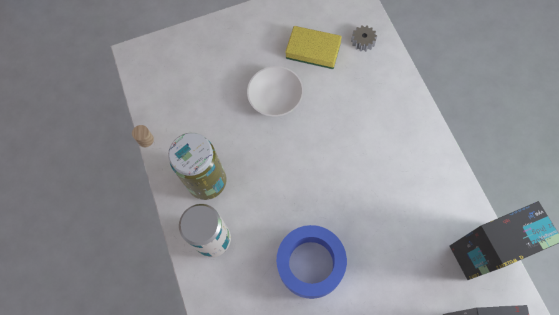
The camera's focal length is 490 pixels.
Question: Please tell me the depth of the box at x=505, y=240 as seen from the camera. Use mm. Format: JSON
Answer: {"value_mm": 686}

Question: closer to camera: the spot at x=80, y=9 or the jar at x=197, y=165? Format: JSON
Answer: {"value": "jar at x=197, y=165"}

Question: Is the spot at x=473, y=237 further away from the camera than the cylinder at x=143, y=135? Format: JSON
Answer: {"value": false}

